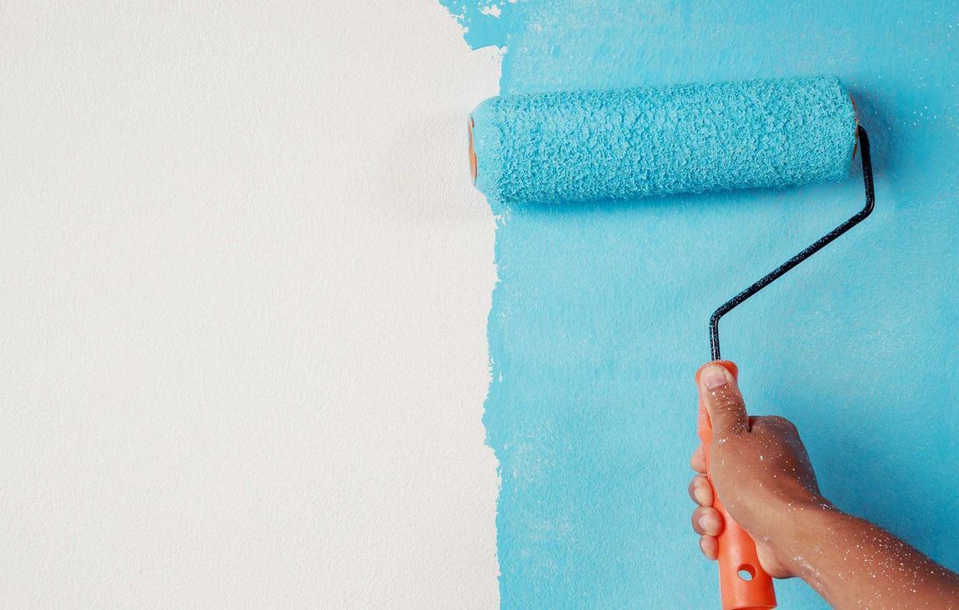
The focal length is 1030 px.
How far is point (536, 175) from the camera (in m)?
0.632
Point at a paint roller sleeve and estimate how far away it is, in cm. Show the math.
Location: (663, 140)
Endpoints: (473, 152), (856, 126)
Size in pixels = √((856 - 473)² + (152 - 126)²) = 384 px
Physical size ≈ 23.5 cm
Depth = focal length × physical size / size in pixels = 1030 × 23.5 / 384 = 63.0 cm
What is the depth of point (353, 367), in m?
0.677
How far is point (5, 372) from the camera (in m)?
0.659
